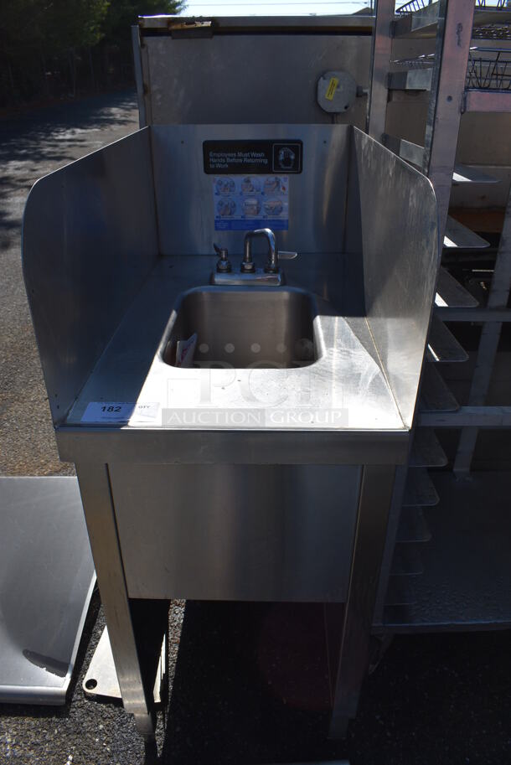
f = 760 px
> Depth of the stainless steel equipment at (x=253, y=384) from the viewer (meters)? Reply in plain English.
Estimated at 1.24 m.
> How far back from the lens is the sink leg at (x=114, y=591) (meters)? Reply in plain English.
Approximately 1.26 m.
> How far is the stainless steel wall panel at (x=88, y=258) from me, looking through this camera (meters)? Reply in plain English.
It's about 1.26 m away.
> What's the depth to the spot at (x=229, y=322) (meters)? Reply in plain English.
Close to 1.68 m.
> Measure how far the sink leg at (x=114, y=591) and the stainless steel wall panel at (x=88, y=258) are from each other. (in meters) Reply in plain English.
0.55 m or so.
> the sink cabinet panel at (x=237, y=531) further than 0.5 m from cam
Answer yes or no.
Yes.
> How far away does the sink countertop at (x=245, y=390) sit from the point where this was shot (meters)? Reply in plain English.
1.22 m, roughly.
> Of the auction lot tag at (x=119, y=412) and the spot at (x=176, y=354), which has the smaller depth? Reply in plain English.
That would be the auction lot tag at (x=119, y=412).
